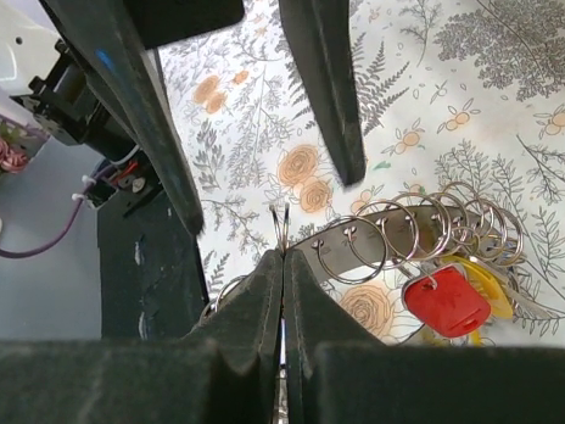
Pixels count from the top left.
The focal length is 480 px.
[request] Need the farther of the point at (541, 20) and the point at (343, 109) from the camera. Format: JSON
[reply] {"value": "point at (541, 20)"}
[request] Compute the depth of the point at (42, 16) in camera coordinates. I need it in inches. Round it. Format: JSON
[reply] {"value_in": 29}
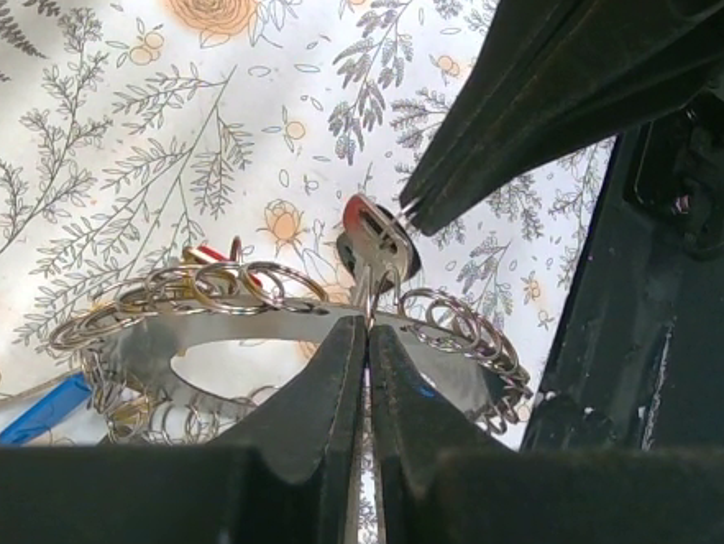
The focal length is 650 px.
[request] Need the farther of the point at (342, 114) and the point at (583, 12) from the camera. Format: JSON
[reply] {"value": "point at (342, 114)"}
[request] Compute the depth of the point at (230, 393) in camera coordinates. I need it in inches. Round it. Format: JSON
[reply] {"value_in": 11}
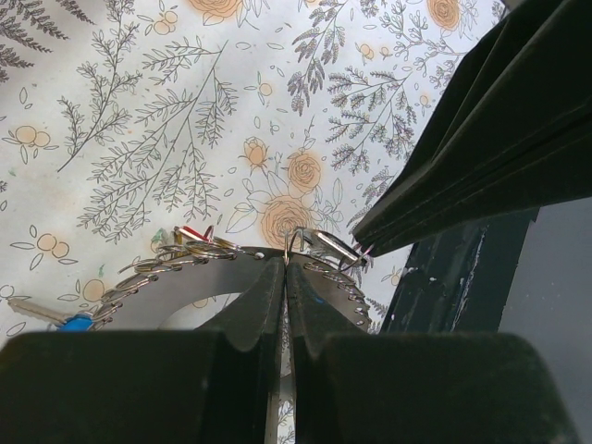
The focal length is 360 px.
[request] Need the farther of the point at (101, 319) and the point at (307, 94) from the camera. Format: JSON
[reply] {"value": "point at (307, 94)"}
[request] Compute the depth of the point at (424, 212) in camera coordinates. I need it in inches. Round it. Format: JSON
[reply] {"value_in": 4}
